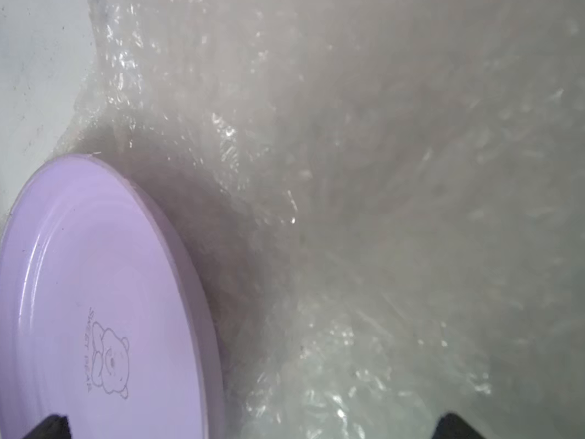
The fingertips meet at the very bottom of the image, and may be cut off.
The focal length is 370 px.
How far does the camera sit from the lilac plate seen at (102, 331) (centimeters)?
~20.8 centimeters
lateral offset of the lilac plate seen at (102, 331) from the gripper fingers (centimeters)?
Left 8.5 centimeters
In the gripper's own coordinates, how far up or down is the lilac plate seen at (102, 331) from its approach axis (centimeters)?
Down 5.5 centimeters
